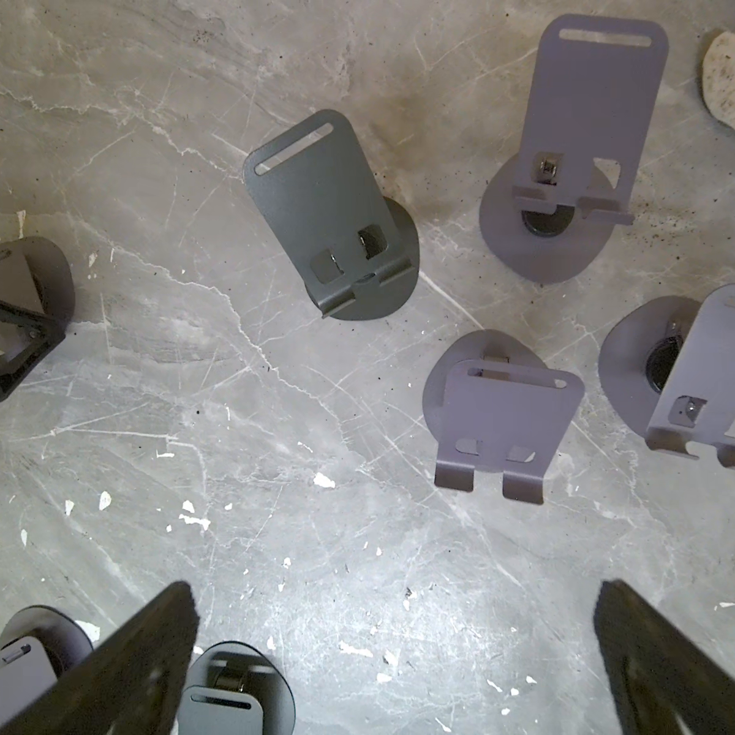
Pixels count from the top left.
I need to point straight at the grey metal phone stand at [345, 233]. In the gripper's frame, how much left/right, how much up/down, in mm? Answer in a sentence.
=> The alignment correction needed for the grey metal phone stand at [345, 233] in the gripper's frame is 25 millimeters left and 50 millimeters up.
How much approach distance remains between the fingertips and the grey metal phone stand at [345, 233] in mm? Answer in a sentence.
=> The grey metal phone stand at [345, 233] is 166 millimeters ahead.
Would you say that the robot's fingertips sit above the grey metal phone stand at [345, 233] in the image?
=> No.
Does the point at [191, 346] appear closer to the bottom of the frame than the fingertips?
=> No.
